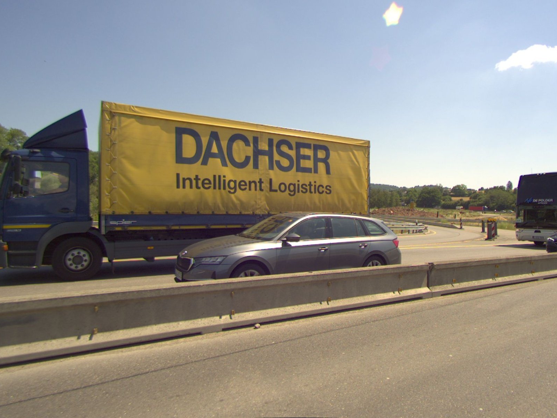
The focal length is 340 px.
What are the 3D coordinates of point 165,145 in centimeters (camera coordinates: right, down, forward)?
(-251, -136, 785)

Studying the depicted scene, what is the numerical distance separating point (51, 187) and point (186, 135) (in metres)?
2.88

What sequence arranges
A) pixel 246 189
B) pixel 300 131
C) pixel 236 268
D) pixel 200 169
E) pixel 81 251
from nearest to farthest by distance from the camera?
pixel 236 268
pixel 81 251
pixel 200 169
pixel 246 189
pixel 300 131

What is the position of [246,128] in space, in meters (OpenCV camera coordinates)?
(-0.81, -1.97, 8.81)

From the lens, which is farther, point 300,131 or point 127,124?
point 300,131

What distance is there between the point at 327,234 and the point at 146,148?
4294mm

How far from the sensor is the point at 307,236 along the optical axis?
19.4 feet

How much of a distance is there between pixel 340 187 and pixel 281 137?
2.33 meters

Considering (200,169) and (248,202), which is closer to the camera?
(200,169)

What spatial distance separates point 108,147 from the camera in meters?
7.78

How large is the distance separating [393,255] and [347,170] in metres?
3.78

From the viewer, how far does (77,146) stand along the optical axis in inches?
288

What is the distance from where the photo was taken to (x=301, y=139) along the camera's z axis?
962 centimetres

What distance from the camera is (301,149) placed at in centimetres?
945

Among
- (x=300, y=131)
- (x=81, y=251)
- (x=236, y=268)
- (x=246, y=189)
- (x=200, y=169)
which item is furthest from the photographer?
(x=300, y=131)

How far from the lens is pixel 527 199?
1819 cm

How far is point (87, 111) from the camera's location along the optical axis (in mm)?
7222

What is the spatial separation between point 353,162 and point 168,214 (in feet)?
18.4

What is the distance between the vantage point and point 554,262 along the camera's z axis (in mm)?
8577

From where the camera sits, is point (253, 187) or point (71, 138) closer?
point (71, 138)

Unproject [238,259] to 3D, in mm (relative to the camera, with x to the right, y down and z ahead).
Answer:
(-630, 772, 5522)

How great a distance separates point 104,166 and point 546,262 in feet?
37.5

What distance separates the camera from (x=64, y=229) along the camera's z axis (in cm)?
709
